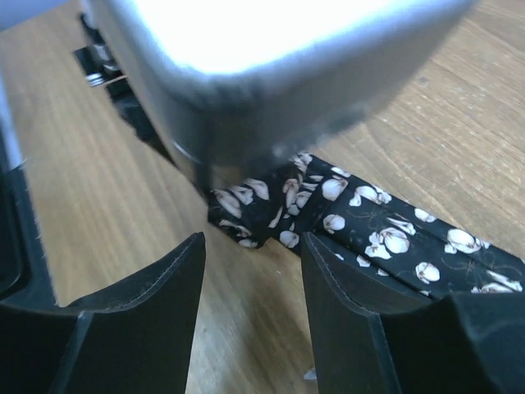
- hand lateral shift for the floral cloth near <389, 238>: right: 78 mm
- TCP to the floral cloth near <389, 238> along tool axis: 20 mm
